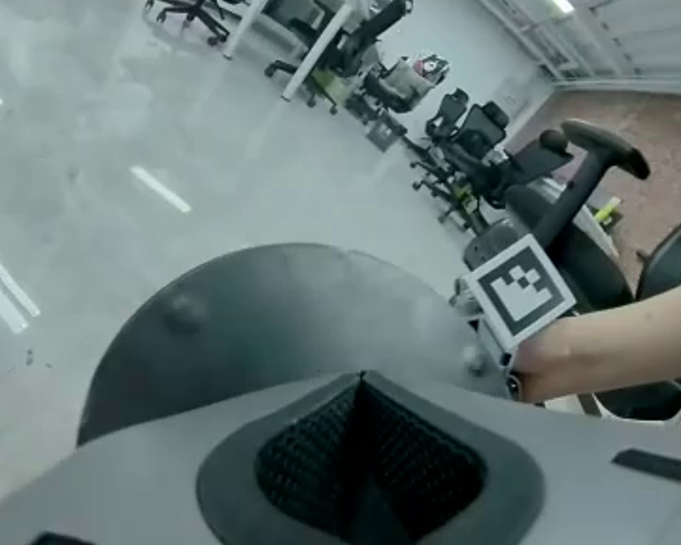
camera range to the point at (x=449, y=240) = 163.4 centimetres
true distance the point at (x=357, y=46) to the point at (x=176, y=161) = 167.0 centimetres
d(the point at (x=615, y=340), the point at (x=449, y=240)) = 155.2 centimetres
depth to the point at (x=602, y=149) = 36.1 centimetres
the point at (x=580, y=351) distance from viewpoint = 18.1 centimetres
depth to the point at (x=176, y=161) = 57.6 centimetres
